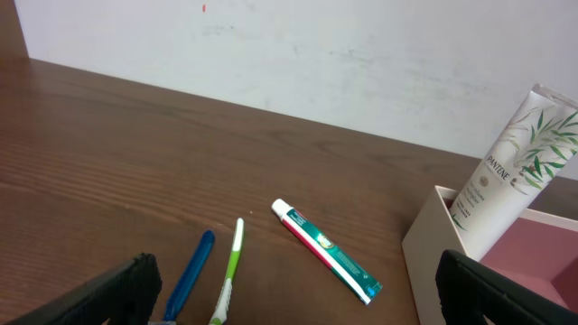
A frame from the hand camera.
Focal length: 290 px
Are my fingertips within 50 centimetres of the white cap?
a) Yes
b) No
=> a) Yes
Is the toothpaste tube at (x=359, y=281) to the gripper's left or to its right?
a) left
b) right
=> b) right
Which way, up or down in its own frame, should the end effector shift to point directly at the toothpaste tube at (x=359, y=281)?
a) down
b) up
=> a) down
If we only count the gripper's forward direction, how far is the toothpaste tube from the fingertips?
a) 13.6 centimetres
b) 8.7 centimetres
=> a) 13.6 centimetres
